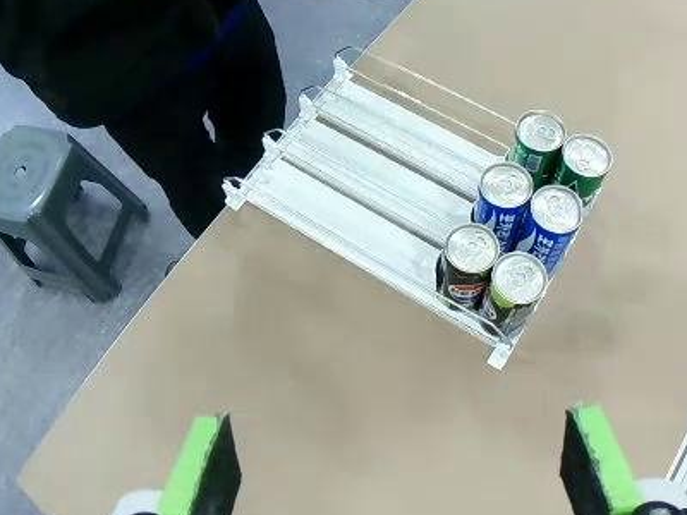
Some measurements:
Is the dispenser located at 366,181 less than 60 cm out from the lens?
No
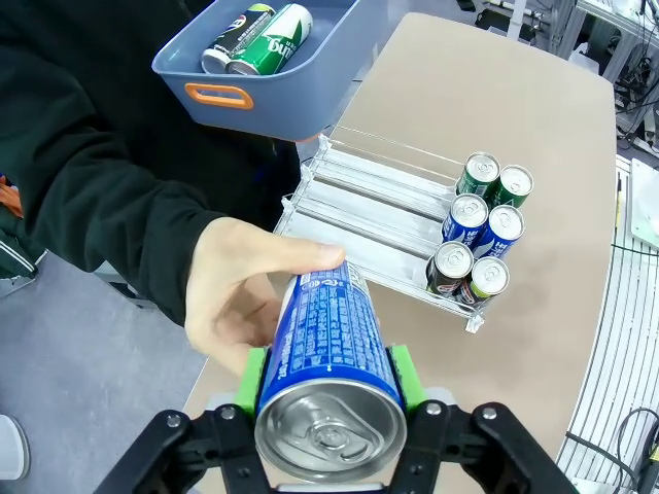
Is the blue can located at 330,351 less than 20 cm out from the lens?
Yes
